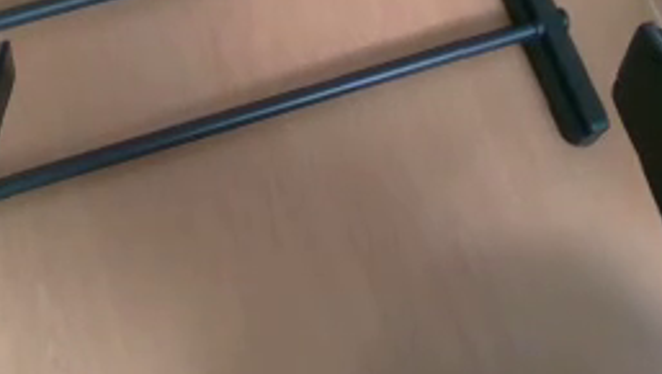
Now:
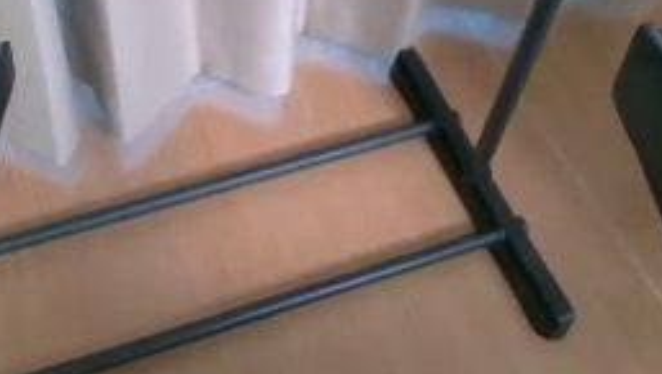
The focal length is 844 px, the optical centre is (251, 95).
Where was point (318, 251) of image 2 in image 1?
[330, 40]
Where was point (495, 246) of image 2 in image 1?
[530, 41]
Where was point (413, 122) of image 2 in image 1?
out of view
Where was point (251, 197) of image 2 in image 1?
out of view
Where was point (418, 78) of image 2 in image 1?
out of view
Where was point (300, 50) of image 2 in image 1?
out of view
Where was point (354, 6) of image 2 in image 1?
out of view
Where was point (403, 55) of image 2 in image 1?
out of view
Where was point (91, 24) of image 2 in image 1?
out of view
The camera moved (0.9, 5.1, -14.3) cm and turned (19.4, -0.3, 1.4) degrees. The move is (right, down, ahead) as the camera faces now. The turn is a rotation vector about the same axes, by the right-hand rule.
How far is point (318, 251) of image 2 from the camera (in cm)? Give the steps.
Match in image 1: (330, 40)
Lens distortion: small
Corrected for the turn = (330, 40) rotated by (-19.4, 0.3, -1.4) degrees = (340, 330)
Disparity in y = 330 - 251 = 79 px
Pixels from centre = 330 - 95 = 235 px
Depth = (focal length * move down - pixels from centre * move ahead) / disparity = (844 * 5.1 - 235 * (-14.3)) / 79 = (4304.4 - (-3360.5)) / 79 = 7664.9 / 79 = 97.0 cm
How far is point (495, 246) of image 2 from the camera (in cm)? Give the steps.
Match in image 1: (530, 41)
Lens distortion: small
Corrected for the turn = (530, 41) rotated by (-19.4, 0.3, -1.4) degrees = (547, 326)
Disparity in y = 326 - 246 = 80 px
Pixels from centre = 326 - 95 = 231 px
Depth = (focal length * move down - pixels from centre * move ahead) / disparity = (844 * 5.1 - 231 * (-14.3)) / 80 = (4304.4 - (-3303.3)) / 80 = 7607.7 / 80 = 95.1 cm
